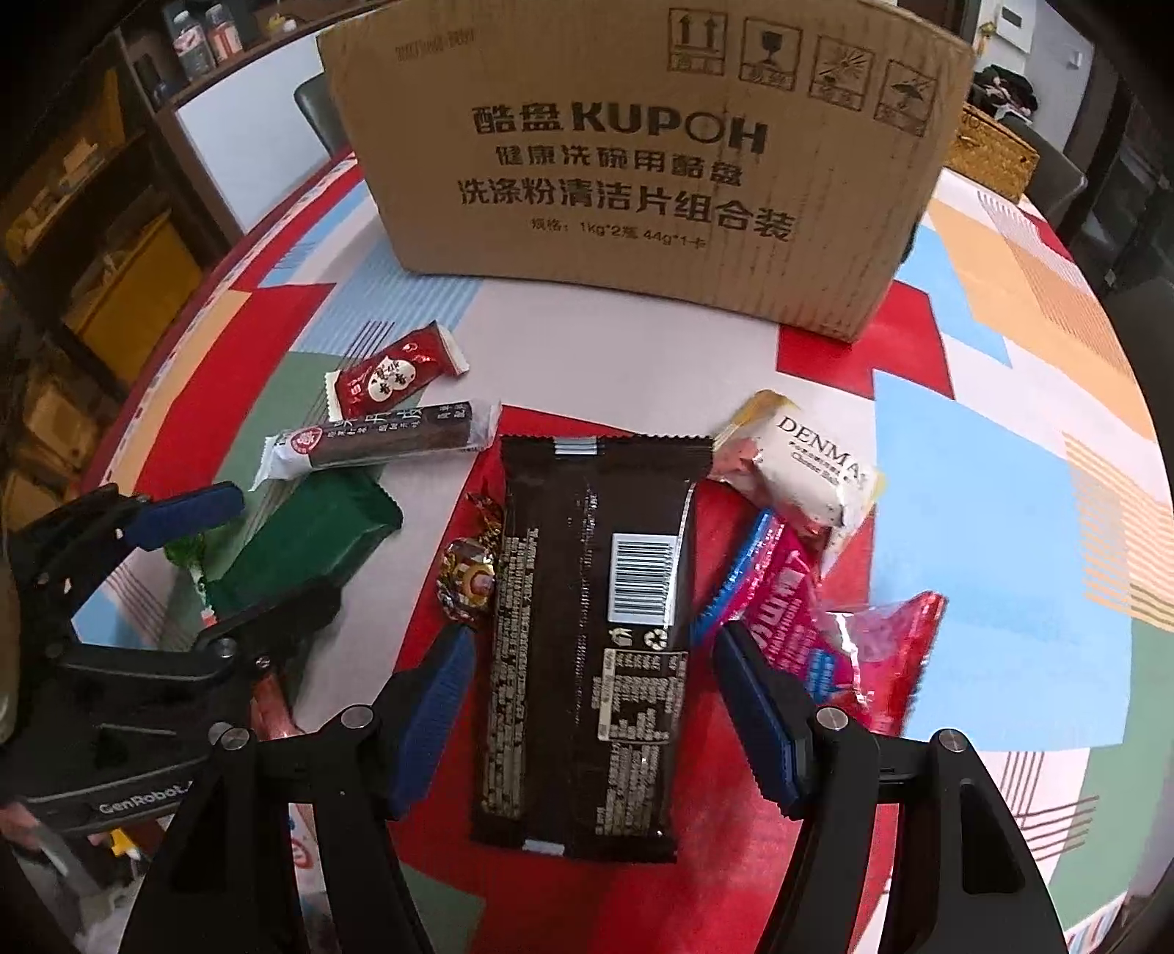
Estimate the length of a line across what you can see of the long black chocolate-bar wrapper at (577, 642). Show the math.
Real size: about 5.3 cm
Edge pixels: (490, 635), (688, 653)
Size in pixels = sqrt((688 - 490)^2 + (653 - 635)^2) = 199 px
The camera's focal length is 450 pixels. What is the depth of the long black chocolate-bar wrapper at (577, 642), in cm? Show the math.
Distance from the camera = focal length * real size / size in pixels = 450 * 5.3 / 199 = 12.0 cm
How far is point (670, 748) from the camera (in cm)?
10.7
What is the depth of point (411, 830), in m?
0.114
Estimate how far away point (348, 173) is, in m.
0.297
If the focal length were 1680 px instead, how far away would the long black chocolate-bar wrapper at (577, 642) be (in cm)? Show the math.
Distance from the camera = focal length * real size / size in pixels = 1680 * 5.3 / 199 = 44.7 cm
